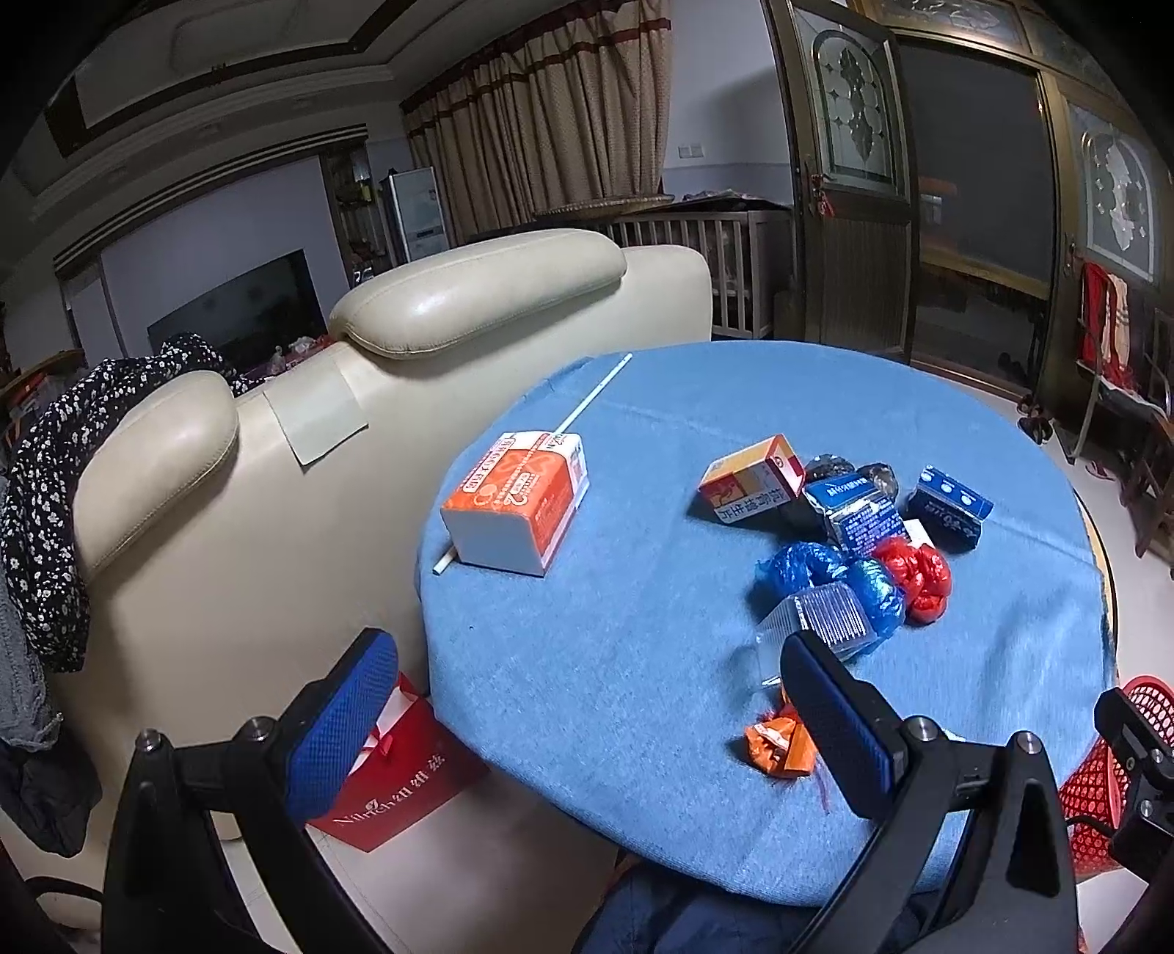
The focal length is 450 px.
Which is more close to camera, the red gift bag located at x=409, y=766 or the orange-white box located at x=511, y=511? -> the orange-white box
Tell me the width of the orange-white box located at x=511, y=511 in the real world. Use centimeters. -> 9.9 cm
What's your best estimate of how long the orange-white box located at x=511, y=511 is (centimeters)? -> 13.9 cm
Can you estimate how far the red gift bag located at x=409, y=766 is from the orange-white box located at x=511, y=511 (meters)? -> 0.575 m
